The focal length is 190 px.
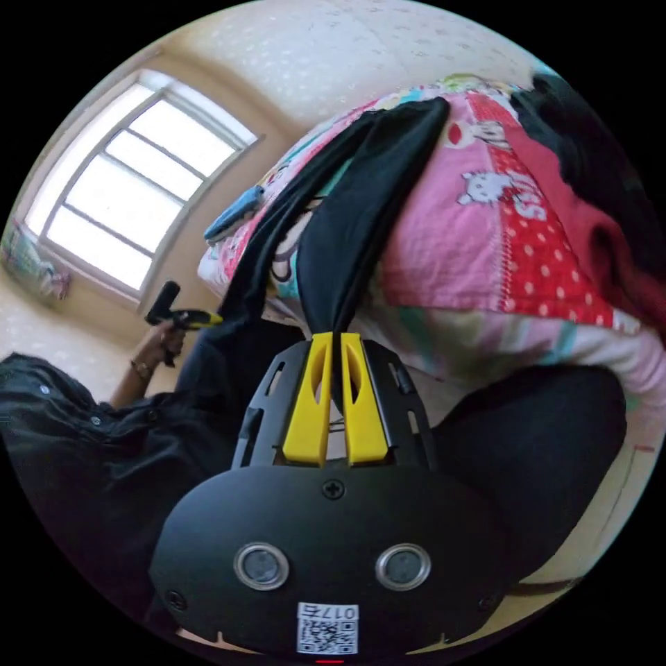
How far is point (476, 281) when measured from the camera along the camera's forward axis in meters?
0.12

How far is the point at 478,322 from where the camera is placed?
13.0cm

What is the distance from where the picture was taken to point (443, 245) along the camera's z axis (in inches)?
5.17

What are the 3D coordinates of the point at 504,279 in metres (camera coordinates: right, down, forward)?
(0.121, -0.043, 0.103)

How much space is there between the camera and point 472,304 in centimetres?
12.5

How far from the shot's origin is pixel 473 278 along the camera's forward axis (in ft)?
0.39

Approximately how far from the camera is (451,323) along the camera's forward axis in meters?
0.15

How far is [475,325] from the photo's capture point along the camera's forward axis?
0.435ft

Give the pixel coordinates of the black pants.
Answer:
[361,209]

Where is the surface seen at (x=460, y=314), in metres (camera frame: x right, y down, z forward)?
(0.101, -0.021, 0.137)

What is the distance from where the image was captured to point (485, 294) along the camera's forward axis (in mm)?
116
